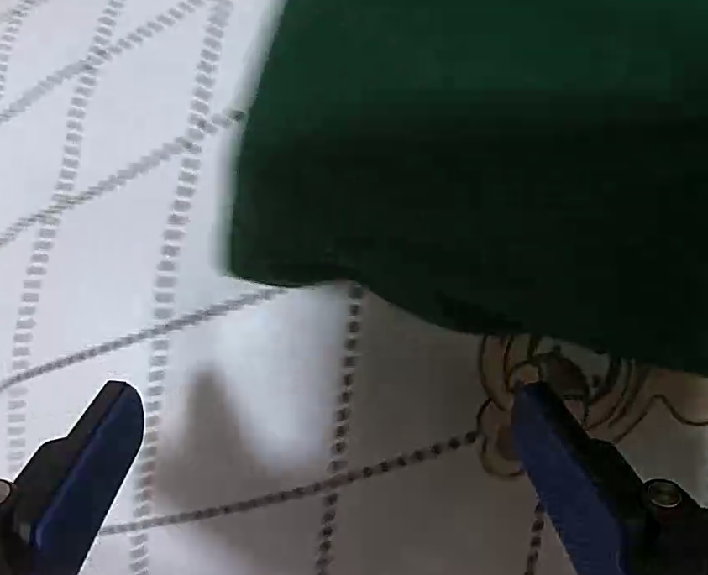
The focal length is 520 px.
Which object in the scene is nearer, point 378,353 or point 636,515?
point 636,515

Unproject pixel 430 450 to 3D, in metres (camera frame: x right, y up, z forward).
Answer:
(0.021, -0.044, 0.132)

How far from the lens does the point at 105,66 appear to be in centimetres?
16.6

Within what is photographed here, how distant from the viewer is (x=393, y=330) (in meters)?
0.138

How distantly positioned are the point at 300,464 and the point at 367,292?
0.052 m

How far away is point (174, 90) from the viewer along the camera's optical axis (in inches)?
6.28

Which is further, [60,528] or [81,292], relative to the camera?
[81,292]

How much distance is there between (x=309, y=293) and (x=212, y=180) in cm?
4.7

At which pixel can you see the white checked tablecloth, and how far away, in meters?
[86,76], 0.167 meters

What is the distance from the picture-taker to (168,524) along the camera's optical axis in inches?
5.57

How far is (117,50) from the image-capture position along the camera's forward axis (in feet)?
0.544

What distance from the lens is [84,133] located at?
0.538 feet

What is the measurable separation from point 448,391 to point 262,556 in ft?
0.241

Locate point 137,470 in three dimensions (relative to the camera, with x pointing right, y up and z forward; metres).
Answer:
(-0.067, -0.059, 0.145)

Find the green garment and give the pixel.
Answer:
[616, 51]

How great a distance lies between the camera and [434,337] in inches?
5.36

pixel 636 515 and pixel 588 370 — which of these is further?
pixel 588 370

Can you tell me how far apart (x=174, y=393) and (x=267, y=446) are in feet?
0.109

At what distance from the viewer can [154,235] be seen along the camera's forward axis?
0.507 feet
